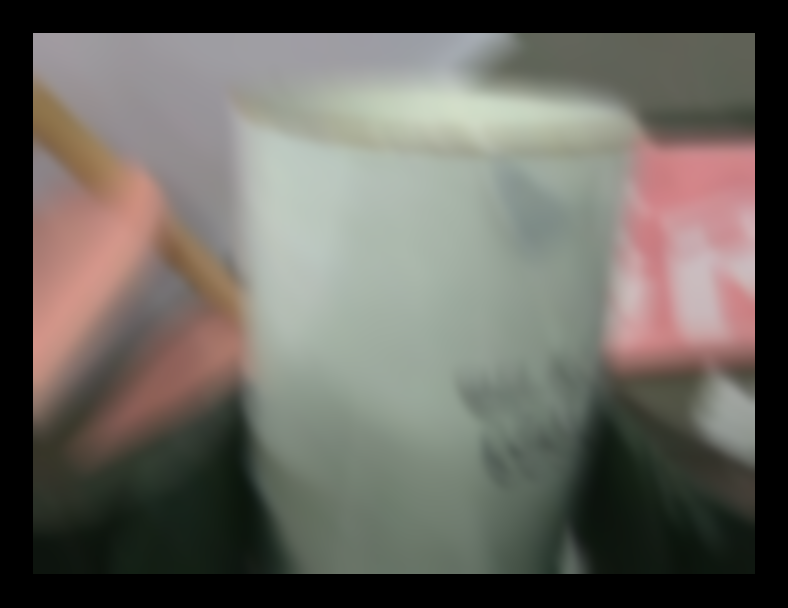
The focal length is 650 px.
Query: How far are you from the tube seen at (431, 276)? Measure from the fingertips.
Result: 7.4cm
